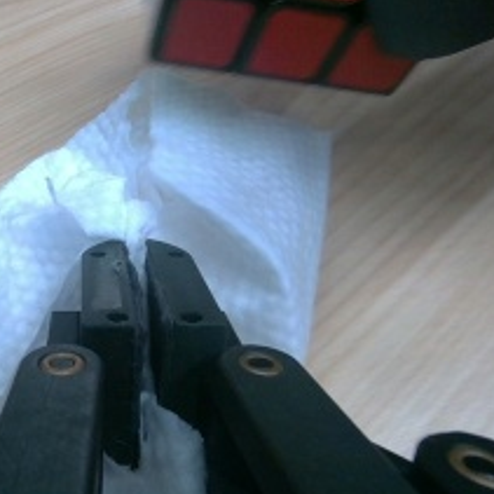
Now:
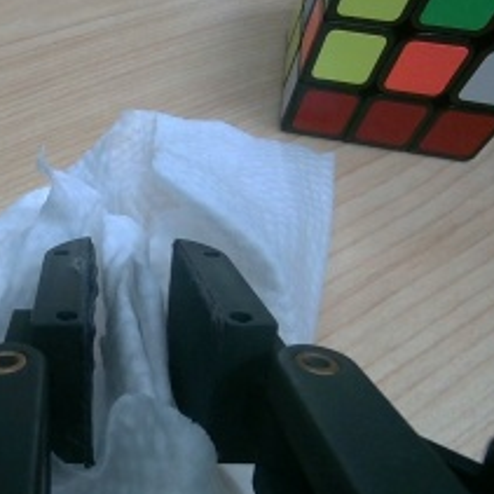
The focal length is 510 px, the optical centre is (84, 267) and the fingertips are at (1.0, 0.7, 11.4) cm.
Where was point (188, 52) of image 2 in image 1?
[45, 72]
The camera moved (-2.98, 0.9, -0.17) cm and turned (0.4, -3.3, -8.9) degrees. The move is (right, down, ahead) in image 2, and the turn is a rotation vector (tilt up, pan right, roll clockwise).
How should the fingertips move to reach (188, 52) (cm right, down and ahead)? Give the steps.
Match in image 1: (45, 72)
Lens distortion: small
With the camera's turn undone = (45, 72) rotated by (-0.4, 3.3, 8.9) degrees = (105, 75)
Disparity in x = 105 - 188 = -83 px
Pixels from centre = 105 - 84 = 21 px
Depth = (focal length · move right - pixels from centre · move ahead) / disparity = (510 · (-2.98) - 21 · (-0.17)) / (-83) = (-1519.8 - (-3.57)) / (-83) = -1516.23 / (-83) = 18.3 cm
Right of the camera = (x - centre x) · depth / focal length = (188 - 84) · 18.3 / 510 = 3.7 cm
Down from the camera = (y - centre y) · depth / focal length = (52 - 267) · 18.3 / 510 = -7.7 cm
From the fingertips = (right, down, depth) - fingertips = (3.7, -7.7, 18.3) - (1.0, 0.7, 11.4) = (2.7, -8.4, 6.9) cm
Between the fingers? no
